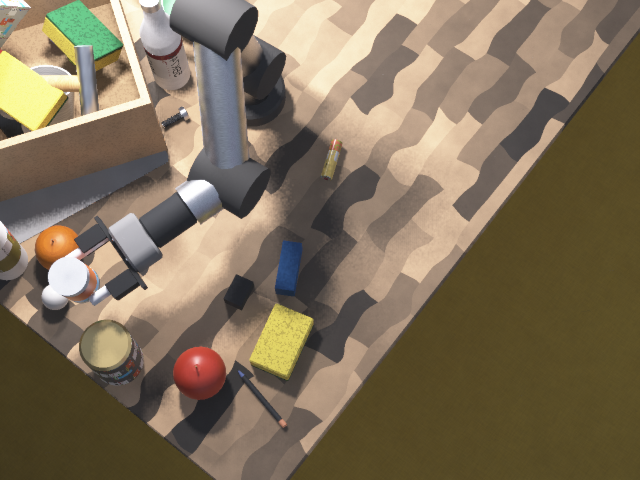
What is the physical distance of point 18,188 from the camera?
1680 mm

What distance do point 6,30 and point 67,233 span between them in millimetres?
312

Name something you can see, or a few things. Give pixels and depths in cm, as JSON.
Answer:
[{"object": "battery", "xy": [331, 160], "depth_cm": 169.9}, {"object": "bottle", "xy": [163, 47], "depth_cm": 163.2}]

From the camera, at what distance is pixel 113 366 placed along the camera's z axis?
59.22 inches

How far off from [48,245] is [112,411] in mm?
863

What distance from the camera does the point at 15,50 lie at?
1.787 metres

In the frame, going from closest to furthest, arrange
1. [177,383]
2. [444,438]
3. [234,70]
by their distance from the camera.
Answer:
[234,70], [177,383], [444,438]

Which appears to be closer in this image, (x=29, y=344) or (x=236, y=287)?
(x=236, y=287)

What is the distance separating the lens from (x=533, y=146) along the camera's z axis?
172.2 centimetres

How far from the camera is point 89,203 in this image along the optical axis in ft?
5.572

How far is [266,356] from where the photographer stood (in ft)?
5.198

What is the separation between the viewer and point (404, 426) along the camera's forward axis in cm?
237.0

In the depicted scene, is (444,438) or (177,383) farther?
(444,438)

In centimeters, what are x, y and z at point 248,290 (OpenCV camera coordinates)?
(-10.7, 7.6, 162.6)

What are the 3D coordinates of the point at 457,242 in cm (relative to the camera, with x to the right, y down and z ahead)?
(21.2, 0.4, 167.1)

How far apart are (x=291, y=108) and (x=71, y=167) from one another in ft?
1.182

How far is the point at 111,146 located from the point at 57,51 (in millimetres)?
243

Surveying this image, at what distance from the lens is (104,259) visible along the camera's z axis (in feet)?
5.478
